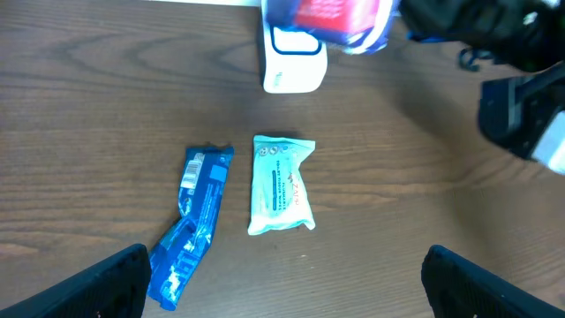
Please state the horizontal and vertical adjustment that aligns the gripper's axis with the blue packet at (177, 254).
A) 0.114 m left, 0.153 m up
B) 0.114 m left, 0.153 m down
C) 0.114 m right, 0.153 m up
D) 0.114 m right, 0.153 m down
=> B)
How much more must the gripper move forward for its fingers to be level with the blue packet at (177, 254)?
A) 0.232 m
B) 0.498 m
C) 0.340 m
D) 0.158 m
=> D)
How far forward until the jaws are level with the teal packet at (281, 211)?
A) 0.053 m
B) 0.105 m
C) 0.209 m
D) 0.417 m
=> C)
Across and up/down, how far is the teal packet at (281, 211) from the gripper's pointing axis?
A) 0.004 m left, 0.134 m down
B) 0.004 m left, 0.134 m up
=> A)
